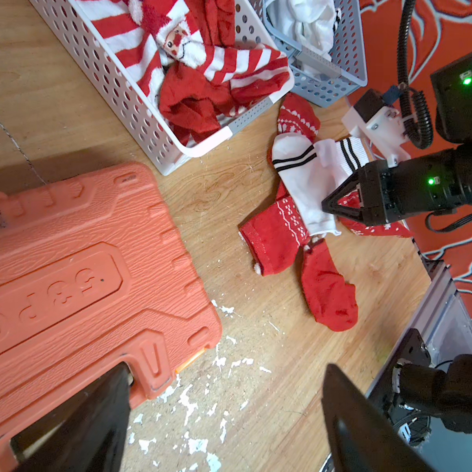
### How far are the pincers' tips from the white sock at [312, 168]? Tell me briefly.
About 368 millimeters straight-line.

